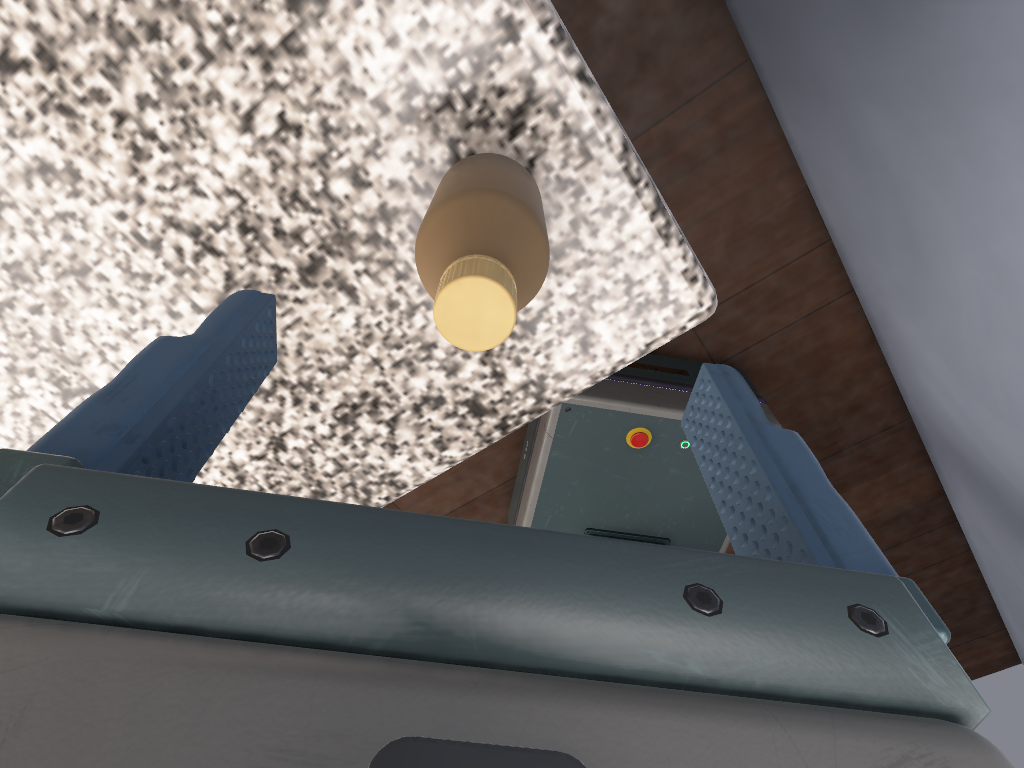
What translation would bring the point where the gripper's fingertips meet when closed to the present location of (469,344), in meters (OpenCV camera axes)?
(-0.007, -0.006, 0.030)

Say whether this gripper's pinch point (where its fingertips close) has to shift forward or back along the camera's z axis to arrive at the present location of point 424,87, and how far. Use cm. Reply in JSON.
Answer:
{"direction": "forward", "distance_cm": 11.0}

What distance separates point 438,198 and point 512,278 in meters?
0.06

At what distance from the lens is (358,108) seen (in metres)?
0.28

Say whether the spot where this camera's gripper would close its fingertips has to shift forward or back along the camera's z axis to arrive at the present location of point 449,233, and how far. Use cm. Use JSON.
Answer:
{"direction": "forward", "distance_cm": 4.9}

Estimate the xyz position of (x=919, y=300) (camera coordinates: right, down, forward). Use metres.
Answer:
(0.641, -0.131, 0.967)

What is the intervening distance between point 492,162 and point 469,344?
4.32 inches

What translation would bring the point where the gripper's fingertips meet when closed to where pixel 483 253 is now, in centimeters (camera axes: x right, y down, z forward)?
(-0.4, -3.7, 4.1)

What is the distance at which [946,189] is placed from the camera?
2.277 ft

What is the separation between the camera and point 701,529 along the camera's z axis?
1.27 metres

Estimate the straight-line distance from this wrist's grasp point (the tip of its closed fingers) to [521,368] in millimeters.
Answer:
183

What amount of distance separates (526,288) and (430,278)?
0.04m

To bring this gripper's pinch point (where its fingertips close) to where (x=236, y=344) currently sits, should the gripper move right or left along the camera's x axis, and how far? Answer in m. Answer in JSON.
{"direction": "left", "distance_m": 0.054}

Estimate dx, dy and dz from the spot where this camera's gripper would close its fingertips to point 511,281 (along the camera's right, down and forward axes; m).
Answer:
(0.006, -0.027, 0.032)

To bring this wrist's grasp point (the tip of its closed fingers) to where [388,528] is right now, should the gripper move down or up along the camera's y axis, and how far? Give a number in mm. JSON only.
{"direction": "down", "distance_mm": 23}

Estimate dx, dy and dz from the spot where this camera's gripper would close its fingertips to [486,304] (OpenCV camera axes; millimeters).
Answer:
(-2, -18, 23)

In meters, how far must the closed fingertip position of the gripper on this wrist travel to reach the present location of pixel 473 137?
0.16

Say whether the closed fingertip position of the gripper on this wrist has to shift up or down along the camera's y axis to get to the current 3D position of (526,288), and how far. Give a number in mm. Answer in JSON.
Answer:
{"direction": "up", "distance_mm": 29}

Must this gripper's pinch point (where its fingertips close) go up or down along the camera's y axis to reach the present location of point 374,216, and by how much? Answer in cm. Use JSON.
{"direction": "up", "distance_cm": 7.7}

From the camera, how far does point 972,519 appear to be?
1450 mm
